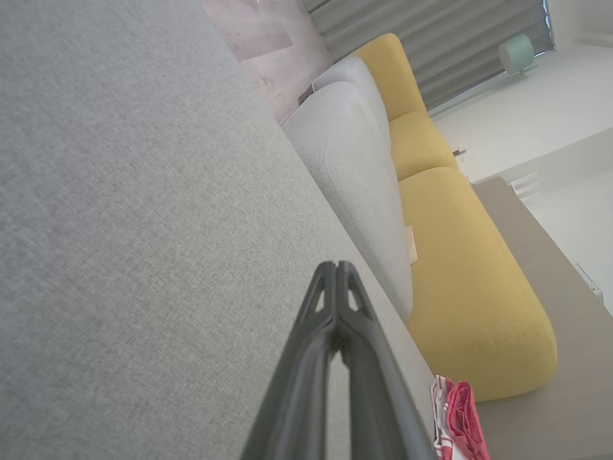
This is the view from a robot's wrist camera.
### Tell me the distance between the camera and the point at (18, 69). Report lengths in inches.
5.9

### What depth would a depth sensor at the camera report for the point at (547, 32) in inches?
114.6

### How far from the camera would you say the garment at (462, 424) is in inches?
18.1

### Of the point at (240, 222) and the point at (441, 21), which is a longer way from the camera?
point at (441, 21)

